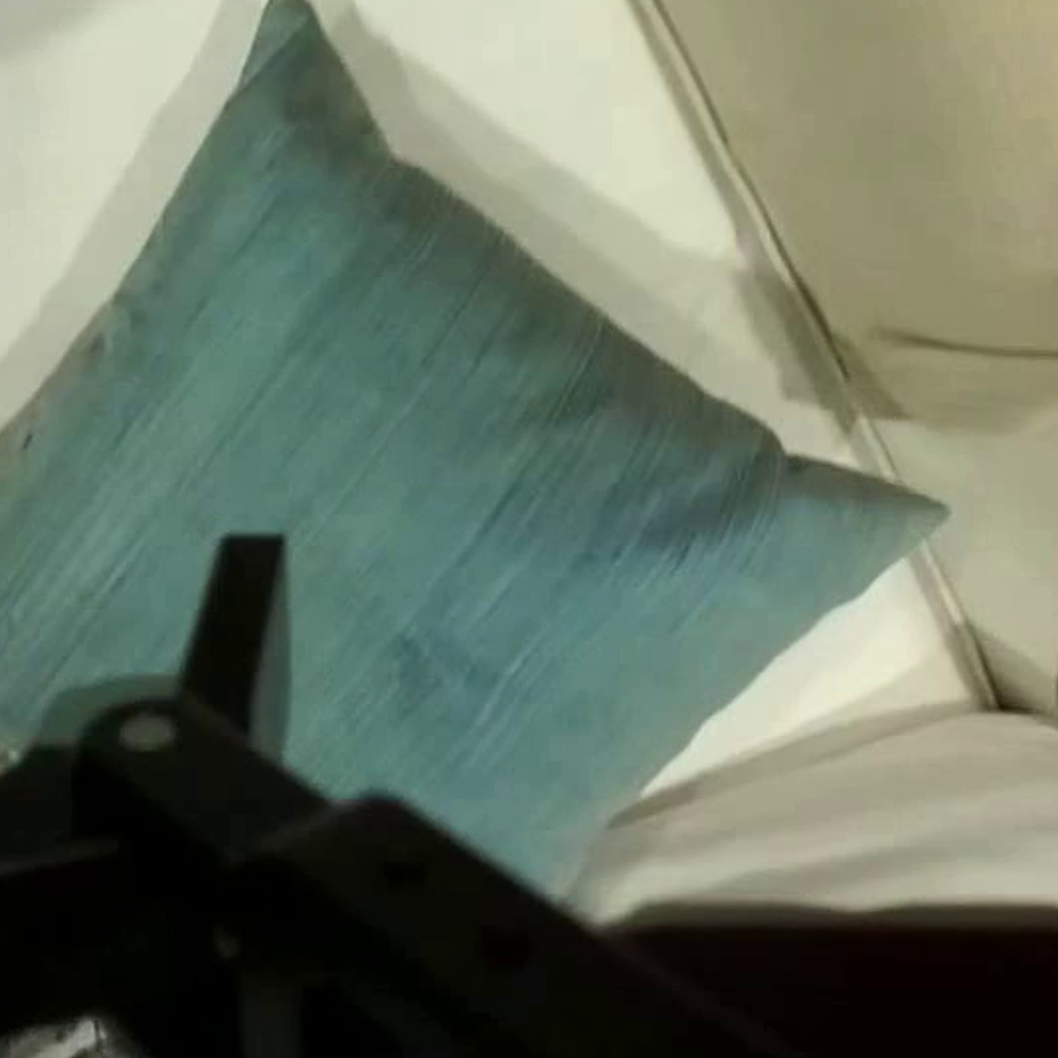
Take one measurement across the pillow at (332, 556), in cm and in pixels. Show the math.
Physical span ≈ 30.7 cm
Edges: (74, 349), (632, 797)
Span in pixels = sqrt((632 - 74)^2 + (797 - 349)^2) = 716 px
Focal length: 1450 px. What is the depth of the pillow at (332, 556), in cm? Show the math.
Distance = focal length * physical span / span in pixels = 1450 * 30.7 / 716 = 62.2 cm
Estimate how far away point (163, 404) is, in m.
0.58
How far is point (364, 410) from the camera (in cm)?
58.2
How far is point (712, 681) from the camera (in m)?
0.62
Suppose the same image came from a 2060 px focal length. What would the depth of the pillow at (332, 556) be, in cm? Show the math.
Distance = focal length * physical span / span in pixels = 2060 * 30.7 / 716 = 88.3 cm
